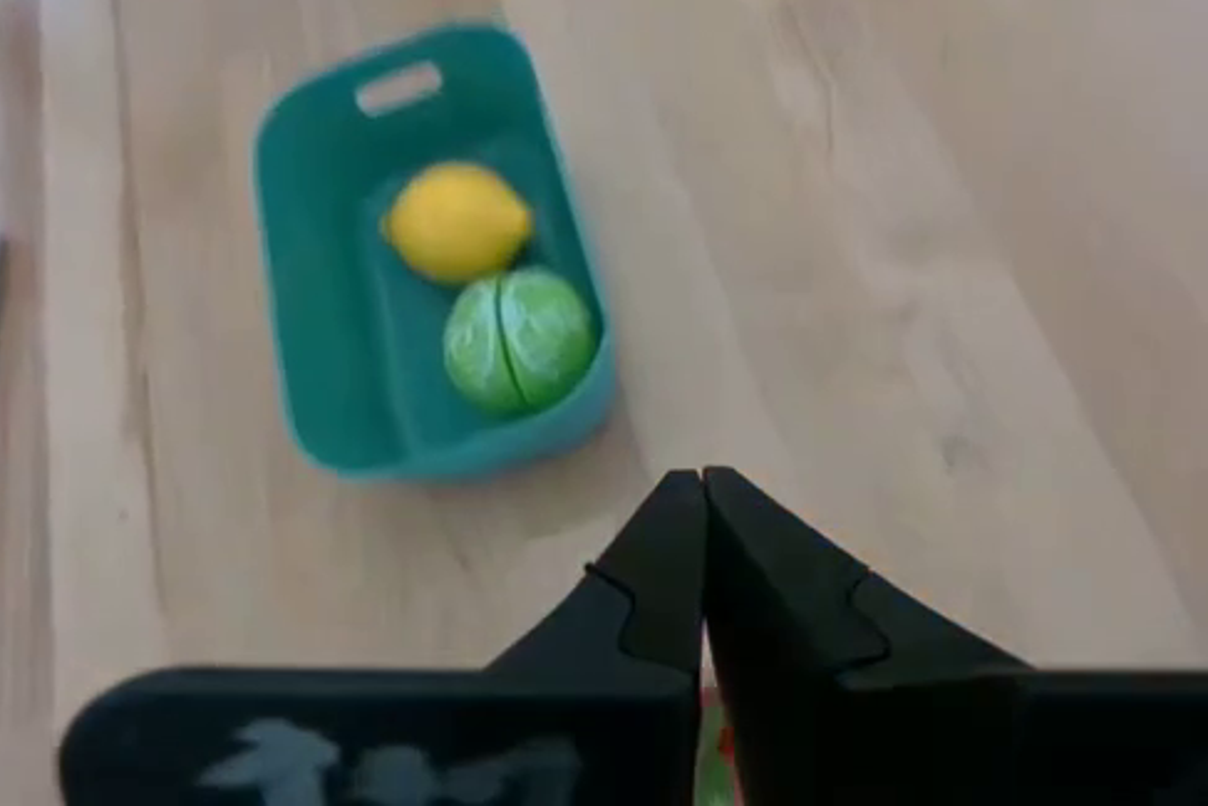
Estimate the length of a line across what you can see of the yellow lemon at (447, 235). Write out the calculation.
Actual span ~ 4.5 cm
Edges: (415, 267), (503, 180)
Span in pixels = sqrt((503 - 415)**2 + (267 - 180)**2) = 124 px
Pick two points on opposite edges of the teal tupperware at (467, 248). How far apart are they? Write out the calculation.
Actual span ~ 11.7 cm
Edges: (270, 308), (577, 216)
Span in pixels = sqrt((577 - 270)**2 + (308 - 216)**2) = 320 px
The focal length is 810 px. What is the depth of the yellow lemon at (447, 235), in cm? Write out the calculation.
Depth = focal length * actual span / span in pixels = 810 * 4.5 / 124 = 29.4 cm
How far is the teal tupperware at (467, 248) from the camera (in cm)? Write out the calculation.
Depth = focal length * actual span / span in pixels = 810 * 11.7 / 320 = 29.6 cm
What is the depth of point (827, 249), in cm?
29.4
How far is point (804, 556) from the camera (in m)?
0.076
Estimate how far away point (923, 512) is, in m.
0.258
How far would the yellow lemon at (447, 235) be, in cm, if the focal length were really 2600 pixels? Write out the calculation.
Depth = focal length * actual span / span in pixels = 2600 * 4.5 / 124 = 94.4 cm
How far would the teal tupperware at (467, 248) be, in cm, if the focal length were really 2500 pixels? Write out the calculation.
Depth = focal length * actual span / span in pixels = 2500 * 11.7 / 320 = 91.4 cm
